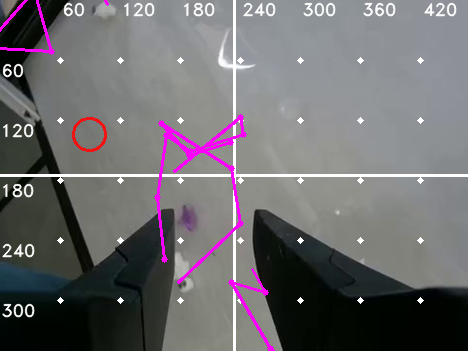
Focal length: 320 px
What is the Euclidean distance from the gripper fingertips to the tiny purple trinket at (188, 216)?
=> 7.2 inches
